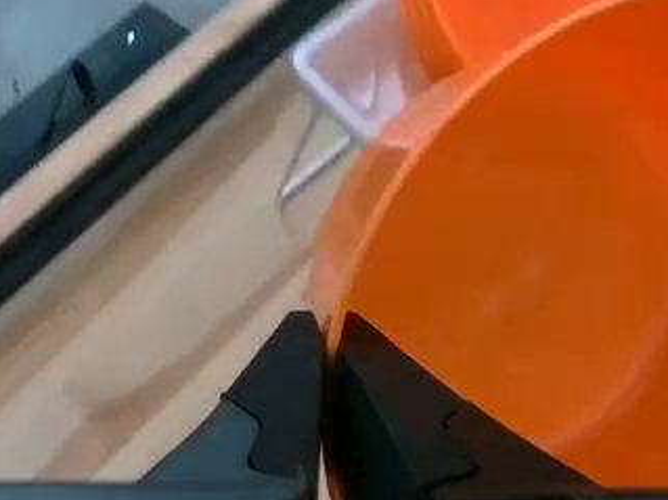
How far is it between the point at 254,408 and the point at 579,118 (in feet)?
0.327

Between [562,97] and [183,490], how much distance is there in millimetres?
123

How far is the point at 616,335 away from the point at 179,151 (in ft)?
0.900

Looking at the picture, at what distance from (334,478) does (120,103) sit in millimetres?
322

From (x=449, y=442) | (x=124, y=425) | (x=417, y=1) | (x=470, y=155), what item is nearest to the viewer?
(x=449, y=442)

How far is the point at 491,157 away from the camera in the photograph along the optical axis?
137 millimetres

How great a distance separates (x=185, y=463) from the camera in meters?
0.060

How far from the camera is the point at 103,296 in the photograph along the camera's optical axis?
35.1cm

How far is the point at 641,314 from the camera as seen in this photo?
0.162m

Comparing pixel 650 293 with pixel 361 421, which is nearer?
pixel 361 421

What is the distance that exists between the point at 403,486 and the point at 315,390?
0.052 ft

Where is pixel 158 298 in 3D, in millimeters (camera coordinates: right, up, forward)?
(-94, -26, 356)

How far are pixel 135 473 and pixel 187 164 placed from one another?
0.548 feet

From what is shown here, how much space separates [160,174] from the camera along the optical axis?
0.372 metres

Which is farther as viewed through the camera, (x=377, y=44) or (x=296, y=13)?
(x=296, y=13)

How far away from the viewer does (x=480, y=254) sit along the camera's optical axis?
5.65 inches

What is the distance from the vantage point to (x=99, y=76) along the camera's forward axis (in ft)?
2.408

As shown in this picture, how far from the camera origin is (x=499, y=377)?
152 millimetres

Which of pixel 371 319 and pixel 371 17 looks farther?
pixel 371 17

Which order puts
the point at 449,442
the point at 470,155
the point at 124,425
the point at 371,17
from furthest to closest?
the point at 124,425 > the point at 371,17 > the point at 470,155 > the point at 449,442

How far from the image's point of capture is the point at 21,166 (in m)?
0.691

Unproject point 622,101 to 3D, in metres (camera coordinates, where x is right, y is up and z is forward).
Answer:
(0.058, 0.030, 0.141)

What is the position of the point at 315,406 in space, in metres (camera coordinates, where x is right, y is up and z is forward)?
(-0.002, -0.017, 0.074)
